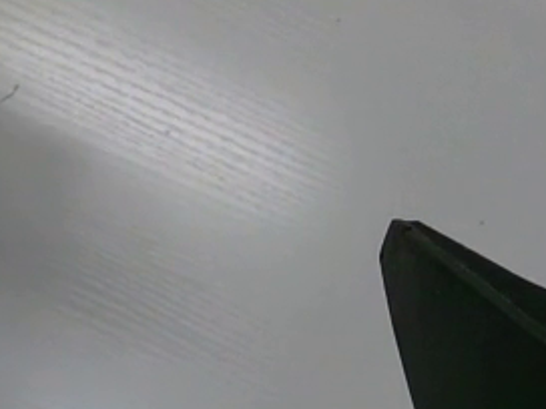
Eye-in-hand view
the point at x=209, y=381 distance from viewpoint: 0.39 m.
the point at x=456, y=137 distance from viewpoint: 0.42 m.
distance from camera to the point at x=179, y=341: 0.39 m.
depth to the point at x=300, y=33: 0.38 m.
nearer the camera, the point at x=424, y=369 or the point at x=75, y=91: The point at x=424, y=369.
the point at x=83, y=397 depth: 0.37 m.
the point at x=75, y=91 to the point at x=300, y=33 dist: 0.11 m.
